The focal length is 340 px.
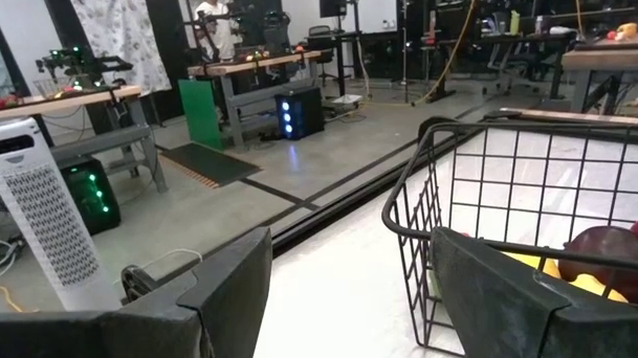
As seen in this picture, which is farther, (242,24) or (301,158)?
(242,24)

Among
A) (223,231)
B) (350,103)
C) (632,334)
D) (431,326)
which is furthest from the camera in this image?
(350,103)

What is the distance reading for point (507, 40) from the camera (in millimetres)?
3353

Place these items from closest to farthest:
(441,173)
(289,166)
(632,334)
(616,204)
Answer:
(632,334), (616,204), (441,173), (289,166)

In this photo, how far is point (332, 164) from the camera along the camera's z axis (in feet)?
9.00

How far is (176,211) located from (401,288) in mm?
2220

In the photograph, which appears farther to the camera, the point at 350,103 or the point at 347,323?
the point at 350,103

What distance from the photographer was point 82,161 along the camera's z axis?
2.07 metres

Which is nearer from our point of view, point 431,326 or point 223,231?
point 431,326

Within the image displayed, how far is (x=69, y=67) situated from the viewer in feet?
5.59

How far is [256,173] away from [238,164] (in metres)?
0.28

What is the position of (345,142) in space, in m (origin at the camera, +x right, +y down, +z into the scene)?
(0.244, -0.336, 3.187)

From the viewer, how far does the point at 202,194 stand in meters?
2.48

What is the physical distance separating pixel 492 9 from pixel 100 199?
3.90 m

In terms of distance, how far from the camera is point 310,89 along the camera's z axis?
11.137 feet

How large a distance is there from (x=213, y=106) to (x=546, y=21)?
10.826 ft

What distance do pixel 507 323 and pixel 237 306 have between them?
0.185ft

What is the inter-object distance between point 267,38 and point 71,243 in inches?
138.56

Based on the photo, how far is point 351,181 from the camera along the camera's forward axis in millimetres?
2439

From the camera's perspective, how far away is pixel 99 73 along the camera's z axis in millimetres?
1676

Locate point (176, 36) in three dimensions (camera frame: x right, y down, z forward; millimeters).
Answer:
(-1846, -1850, 4407)

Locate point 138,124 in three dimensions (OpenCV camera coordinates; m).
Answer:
(-1.064, -0.324, 2.002)

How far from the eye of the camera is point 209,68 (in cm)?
309.1
